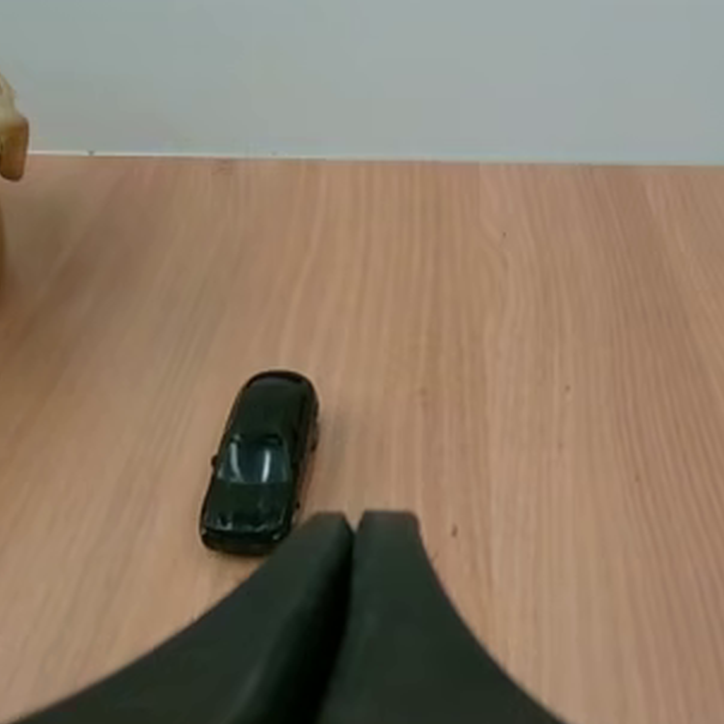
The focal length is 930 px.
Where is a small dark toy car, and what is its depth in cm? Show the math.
Location: (257, 459)
Edges: (216, 452), (304, 473)
Apparent span = √((304 − 216)² + (473 − 452)²) = 90 px
Real span ≈ 2.8 cm
Depth = focal length × real span ÷ apparent span = 930 × 2.8 ÷ 90 = 28.9 cm
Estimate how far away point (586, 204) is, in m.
0.444
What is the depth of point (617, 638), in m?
0.252
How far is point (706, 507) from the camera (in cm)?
29.2
